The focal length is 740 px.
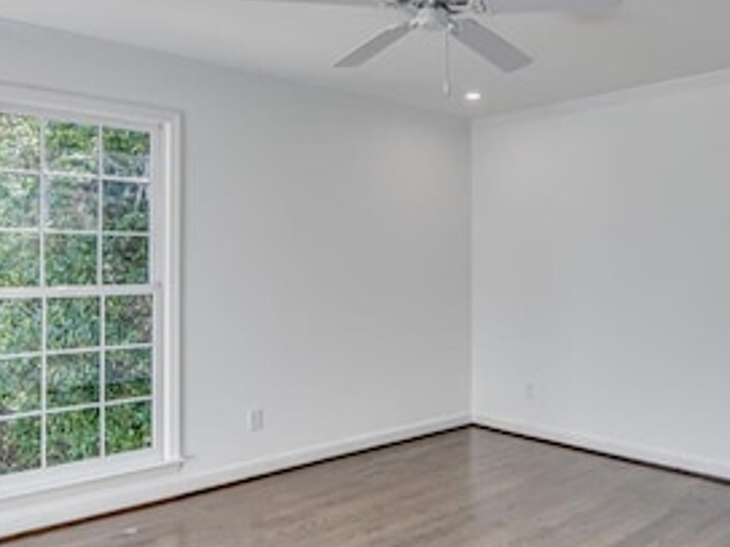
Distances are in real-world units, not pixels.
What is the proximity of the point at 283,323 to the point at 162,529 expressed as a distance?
1.48m

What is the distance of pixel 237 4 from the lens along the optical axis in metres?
3.50

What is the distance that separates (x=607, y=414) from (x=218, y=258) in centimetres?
282

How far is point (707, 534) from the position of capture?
11.3 ft

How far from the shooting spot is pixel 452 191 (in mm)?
5913

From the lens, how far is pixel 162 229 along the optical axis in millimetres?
4577

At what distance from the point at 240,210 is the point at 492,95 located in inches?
73.8

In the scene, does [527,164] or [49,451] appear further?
[527,164]

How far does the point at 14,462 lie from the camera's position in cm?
415

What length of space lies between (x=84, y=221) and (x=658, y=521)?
3.53 metres

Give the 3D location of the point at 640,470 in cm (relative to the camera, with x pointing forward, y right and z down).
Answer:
(458, 180, 129)

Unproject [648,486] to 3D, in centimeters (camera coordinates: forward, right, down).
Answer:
(424, 172, 129)

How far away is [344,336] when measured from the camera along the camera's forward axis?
5.29 metres

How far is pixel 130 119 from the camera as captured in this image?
4.43 m

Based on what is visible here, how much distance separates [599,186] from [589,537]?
8.28ft

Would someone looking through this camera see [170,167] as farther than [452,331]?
No

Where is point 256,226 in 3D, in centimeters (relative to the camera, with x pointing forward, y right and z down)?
(487, -65, -30)

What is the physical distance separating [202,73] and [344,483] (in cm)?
264

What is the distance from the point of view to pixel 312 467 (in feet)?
16.5

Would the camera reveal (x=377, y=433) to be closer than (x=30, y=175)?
No

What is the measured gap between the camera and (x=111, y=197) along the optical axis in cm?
448
